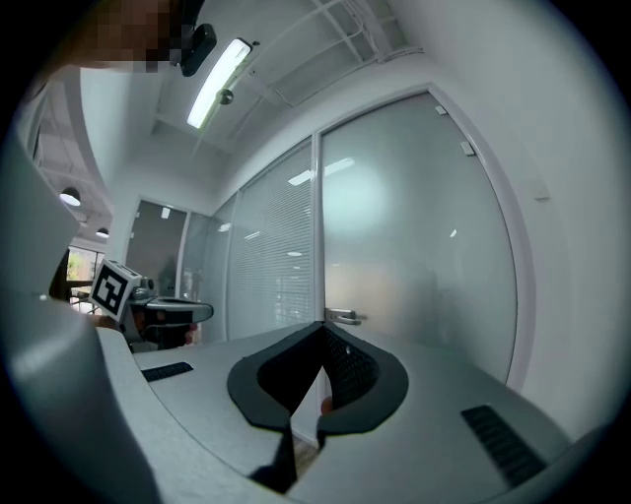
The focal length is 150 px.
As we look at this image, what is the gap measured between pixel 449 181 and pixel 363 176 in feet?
1.37

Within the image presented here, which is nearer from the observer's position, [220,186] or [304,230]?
[304,230]

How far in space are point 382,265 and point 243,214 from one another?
1.42 m

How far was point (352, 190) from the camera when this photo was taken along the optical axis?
29.92 inches

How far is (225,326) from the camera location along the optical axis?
134.0 centimetres

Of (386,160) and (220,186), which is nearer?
(386,160)

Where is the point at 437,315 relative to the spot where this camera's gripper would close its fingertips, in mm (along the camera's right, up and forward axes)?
(446, -193, 337)

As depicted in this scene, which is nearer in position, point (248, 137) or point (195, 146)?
point (195, 146)

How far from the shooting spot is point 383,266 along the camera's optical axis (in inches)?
23.80

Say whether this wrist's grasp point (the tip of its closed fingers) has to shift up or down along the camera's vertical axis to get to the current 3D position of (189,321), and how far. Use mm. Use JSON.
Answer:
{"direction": "down", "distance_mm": 56}

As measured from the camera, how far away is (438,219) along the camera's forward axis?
0.50 meters

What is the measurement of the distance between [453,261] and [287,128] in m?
1.76

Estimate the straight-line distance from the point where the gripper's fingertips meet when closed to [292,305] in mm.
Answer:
797

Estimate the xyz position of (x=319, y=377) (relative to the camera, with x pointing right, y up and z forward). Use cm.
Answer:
(0.3, -67.3, 64.1)

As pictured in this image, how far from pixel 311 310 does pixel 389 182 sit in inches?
29.62

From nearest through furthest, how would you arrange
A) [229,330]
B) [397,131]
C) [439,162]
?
1. [439,162]
2. [397,131]
3. [229,330]

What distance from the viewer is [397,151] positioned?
0.64m

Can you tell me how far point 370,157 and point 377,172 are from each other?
0.12m

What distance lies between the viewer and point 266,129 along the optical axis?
160.0 cm

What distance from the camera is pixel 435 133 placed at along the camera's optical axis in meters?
0.52

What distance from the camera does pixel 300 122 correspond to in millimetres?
1162

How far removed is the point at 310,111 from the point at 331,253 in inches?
54.53

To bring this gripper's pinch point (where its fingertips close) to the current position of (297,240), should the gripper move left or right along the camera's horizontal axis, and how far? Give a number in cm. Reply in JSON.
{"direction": "left", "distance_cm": 12.8}

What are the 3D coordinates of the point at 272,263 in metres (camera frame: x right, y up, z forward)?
(-0.326, -0.095, 1.006)

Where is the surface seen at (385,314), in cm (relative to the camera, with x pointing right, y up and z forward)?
(27.2, -27.0, 56.1)

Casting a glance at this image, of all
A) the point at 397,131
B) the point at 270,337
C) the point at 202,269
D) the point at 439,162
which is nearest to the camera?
the point at 439,162

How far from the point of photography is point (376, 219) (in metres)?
0.66
